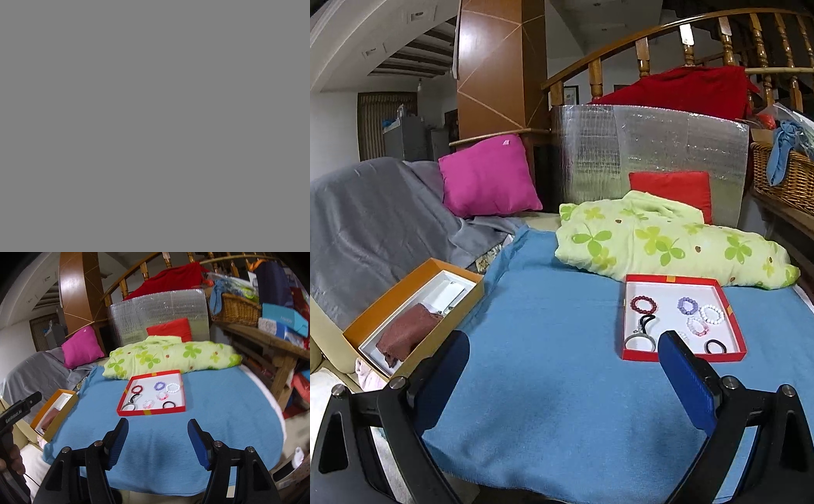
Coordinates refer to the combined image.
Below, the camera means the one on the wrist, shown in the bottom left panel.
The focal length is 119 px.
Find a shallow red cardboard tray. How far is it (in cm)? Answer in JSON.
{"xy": [151, 412], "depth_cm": 42.4}
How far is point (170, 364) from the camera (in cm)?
62.2
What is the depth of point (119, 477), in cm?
26.1
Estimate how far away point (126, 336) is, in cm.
117.0
